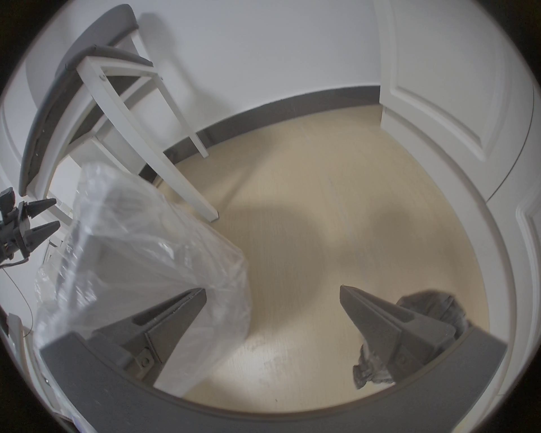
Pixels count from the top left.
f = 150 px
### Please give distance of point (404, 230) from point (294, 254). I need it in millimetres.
roughly 213 millimetres

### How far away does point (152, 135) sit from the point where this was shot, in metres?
roughly 0.518 metres

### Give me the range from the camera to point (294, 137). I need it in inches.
roughly 18.1 inches

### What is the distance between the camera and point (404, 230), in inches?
roughly 8.2 inches

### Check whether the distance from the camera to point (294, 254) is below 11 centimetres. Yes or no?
no

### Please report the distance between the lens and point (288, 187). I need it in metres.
roughly 0.344 metres

